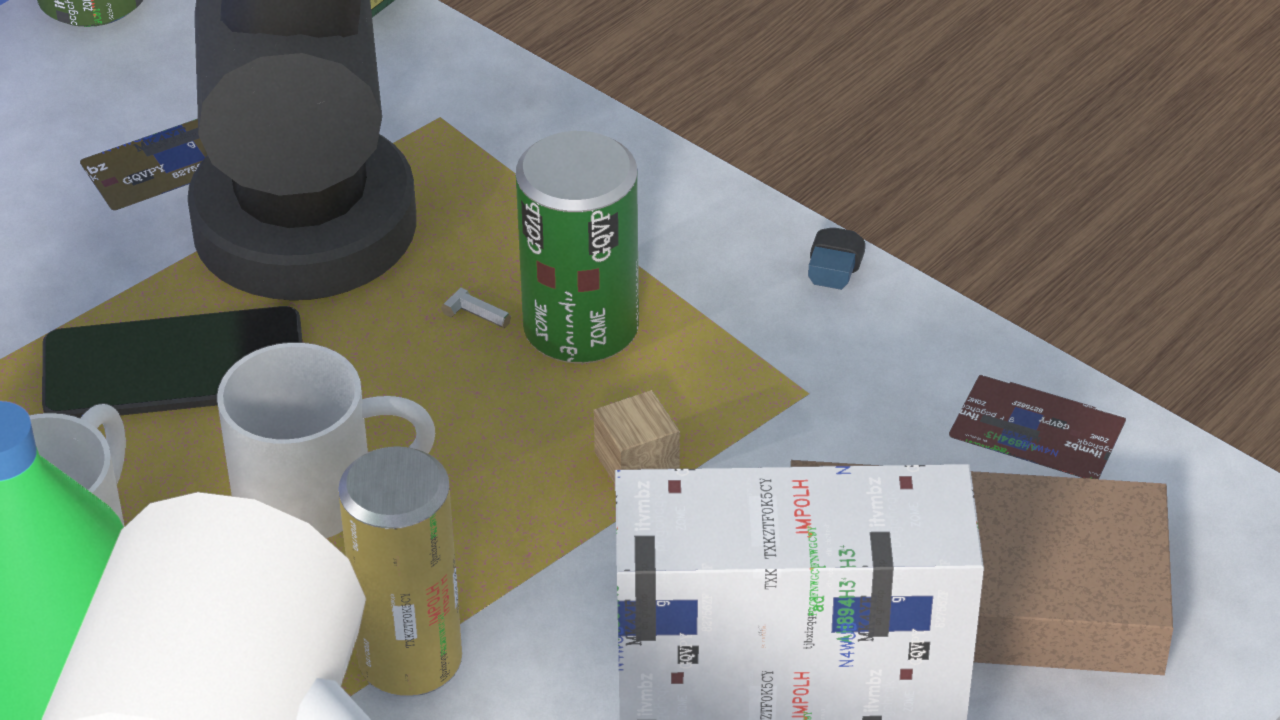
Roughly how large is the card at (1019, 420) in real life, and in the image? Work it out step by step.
True size ≈ 8.5 cm
Endpoints: (964, 404), (1112, 449)
Size in pixels = √((1112 − 964)² + (449 − 404)²) = 155 px
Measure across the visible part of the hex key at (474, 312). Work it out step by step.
True size ≈ 3.7 cm
Endpoints: (448, 299), (505, 327)
Size in pixels = √((505 − 448)² + (327 − 299)²) = 64 px
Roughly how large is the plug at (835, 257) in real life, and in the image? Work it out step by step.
True size ≈ 2.9 cm
Endpoints: (810, 253), (860, 262)
Size in pixels = √((860 − 810)² + (262 − 253)²) = 51 px
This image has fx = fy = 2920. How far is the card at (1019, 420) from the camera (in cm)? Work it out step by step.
Distance = focal length × true size ÷ size in pixels = 2920 × 8.5 ÷ 155 = 160.1 cm
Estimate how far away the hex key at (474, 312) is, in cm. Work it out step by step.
Distance = focal length × true size ÷ size in pixels = 2920 × 3.7 ÷ 64 = 168.8 cm
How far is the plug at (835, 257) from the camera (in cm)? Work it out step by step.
Distance = focal length × true size ÷ size in pixels = 2920 × 2.9 ÷ 51 = 166.0 cm
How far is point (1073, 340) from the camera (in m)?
2.58
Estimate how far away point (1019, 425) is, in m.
1.61
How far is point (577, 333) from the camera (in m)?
1.63
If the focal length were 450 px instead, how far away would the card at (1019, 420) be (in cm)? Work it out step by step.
Distance = focal length × true size ÷ size in pixels = 450 × 8.5 ÷ 155 = 24.7 cm
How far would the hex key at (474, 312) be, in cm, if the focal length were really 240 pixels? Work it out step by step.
Distance = focal length × true size ÷ size in pixels = 240 × 3.7 ÷ 64 = 13.9 cm
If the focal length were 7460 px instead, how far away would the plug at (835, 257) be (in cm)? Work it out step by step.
Distance = focal length × true size ÷ size in pixels = 7460 × 2.9 ÷ 51 = 424.2 cm
